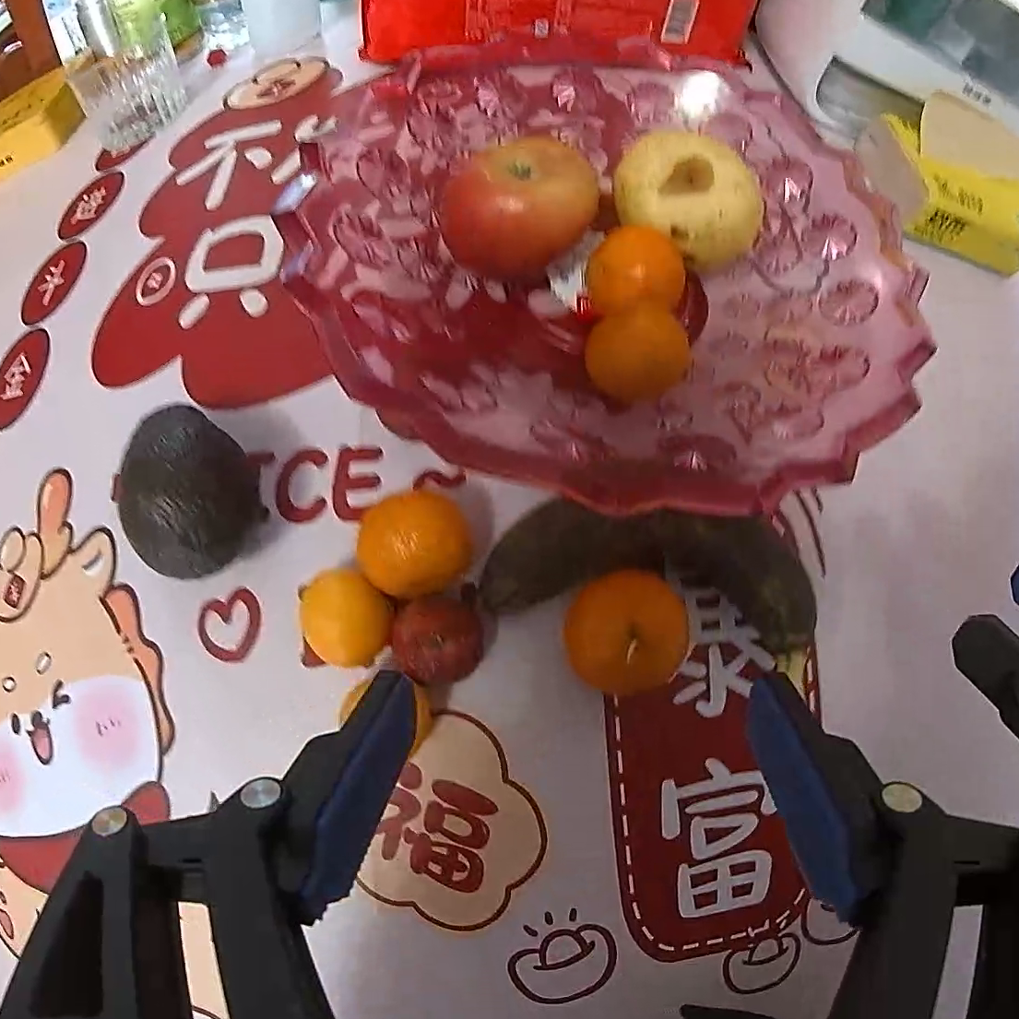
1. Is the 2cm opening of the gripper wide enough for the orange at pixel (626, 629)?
No
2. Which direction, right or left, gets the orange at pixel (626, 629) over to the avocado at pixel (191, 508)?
Left
